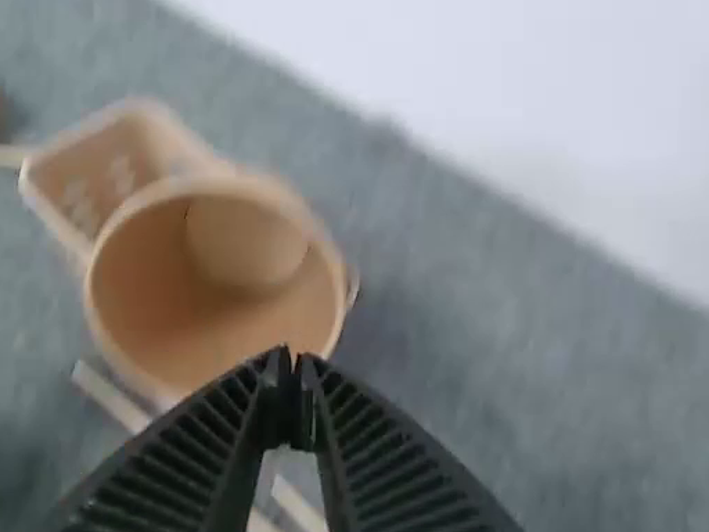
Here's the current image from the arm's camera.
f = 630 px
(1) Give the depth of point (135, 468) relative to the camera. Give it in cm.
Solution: 9.3 cm.
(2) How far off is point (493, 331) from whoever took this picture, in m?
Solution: 0.442 m.
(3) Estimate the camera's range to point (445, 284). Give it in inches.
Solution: 17.9 in.
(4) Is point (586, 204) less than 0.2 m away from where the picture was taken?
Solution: No.
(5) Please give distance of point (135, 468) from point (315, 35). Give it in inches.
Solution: 18.2 in.
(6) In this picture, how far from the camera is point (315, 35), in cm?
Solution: 50.3 cm.
